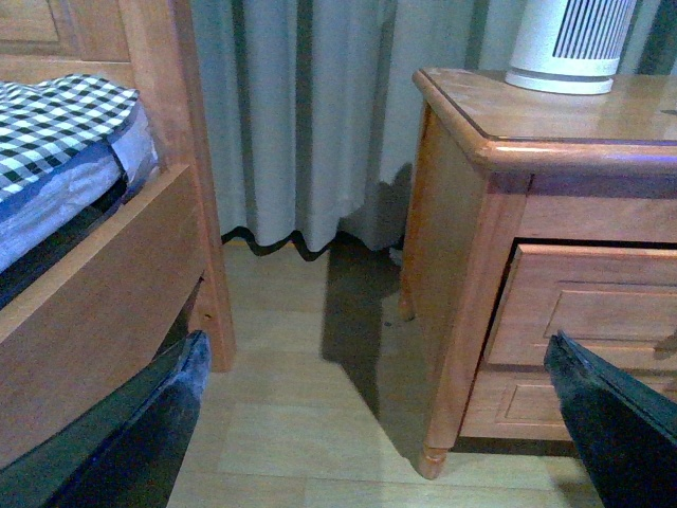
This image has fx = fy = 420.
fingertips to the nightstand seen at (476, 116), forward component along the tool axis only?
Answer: I'd say 327mm.
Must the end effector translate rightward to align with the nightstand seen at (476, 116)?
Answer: Yes
